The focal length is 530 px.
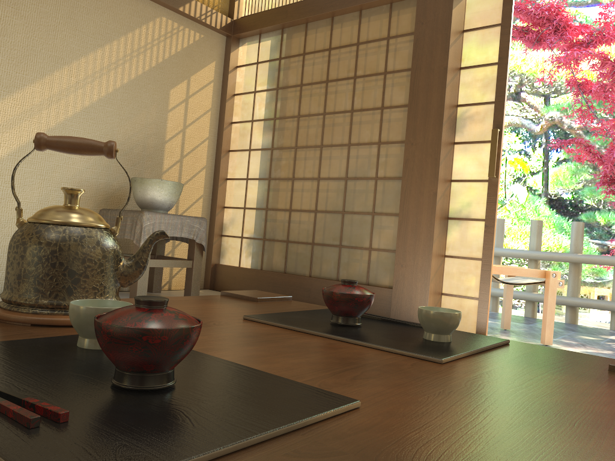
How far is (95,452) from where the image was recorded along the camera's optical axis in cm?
35

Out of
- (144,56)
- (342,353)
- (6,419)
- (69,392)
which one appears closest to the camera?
(6,419)

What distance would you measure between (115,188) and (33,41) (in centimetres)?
109

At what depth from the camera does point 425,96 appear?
3.46 metres

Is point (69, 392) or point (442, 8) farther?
point (442, 8)

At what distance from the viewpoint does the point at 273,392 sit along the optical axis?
521 mm

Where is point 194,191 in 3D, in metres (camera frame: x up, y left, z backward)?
(0.33, 0.96, -4.52)

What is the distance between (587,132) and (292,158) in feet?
20.8

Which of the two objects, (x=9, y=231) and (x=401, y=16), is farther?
(x=401, y=16)

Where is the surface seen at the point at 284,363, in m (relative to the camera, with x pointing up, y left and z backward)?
(-0.17, 0.03, -0.68)

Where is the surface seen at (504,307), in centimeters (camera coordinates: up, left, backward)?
(-64, -165, -446)

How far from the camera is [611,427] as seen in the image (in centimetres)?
53

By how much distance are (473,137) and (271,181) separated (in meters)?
1.67

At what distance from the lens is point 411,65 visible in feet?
12.0

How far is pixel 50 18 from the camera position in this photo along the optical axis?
3502 mm

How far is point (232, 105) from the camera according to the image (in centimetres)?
470

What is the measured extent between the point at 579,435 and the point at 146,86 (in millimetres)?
4107

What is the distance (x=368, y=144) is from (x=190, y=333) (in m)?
3.44

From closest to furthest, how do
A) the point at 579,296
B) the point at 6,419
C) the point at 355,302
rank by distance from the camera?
the point at 6,419 → the point at 355,302 → the point at 579,296

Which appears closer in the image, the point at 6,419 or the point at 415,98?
the point at 6,419

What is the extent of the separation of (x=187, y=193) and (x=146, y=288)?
124 centimetres

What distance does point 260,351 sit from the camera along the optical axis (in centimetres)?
73

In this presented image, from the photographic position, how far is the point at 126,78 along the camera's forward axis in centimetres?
396
